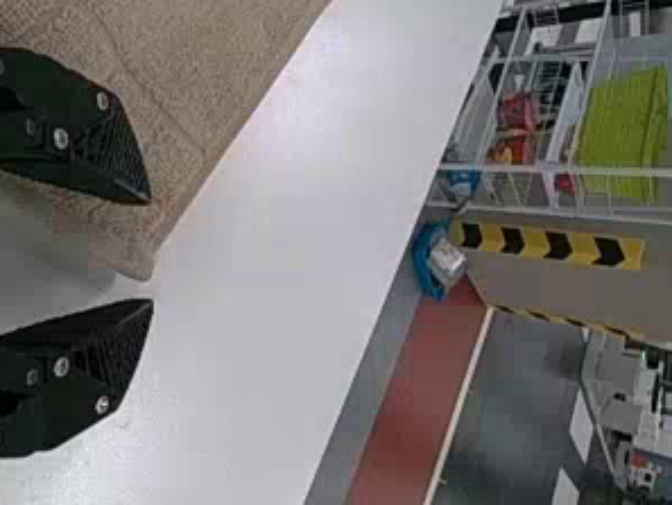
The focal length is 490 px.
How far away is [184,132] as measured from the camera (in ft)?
0.720

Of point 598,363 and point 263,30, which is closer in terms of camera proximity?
point 263,30

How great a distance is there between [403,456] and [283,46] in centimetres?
244.8

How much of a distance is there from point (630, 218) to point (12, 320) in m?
1.725

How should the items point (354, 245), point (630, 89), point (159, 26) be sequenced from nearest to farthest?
point (159, 26), point (354, 245), point (630, 89)

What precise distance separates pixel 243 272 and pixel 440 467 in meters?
2.841

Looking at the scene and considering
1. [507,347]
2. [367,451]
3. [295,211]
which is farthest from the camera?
[507,347]

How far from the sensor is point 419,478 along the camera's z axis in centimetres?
259.0

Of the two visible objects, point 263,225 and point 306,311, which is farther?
point 306,311

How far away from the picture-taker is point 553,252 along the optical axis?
209.4cm

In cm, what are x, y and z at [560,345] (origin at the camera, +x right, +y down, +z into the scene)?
(216.1, 89.6, 479.6)

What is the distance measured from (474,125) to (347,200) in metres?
1.977

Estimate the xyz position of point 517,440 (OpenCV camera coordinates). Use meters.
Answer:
(1.455, 1.512, 3.989)

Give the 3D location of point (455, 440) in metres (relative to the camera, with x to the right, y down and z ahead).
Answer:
(0.703, 1.103, 2.904)

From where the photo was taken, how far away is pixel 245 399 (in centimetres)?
27.2

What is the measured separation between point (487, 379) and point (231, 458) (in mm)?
3228

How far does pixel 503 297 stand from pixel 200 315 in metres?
2.646

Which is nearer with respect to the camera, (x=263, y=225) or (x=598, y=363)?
(x=263, y=225)

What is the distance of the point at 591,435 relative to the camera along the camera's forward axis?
7.238 metres

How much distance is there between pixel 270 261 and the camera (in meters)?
0.275

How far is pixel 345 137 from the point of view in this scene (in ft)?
1.037

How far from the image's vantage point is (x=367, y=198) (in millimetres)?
345

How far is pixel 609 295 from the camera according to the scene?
2218 mm
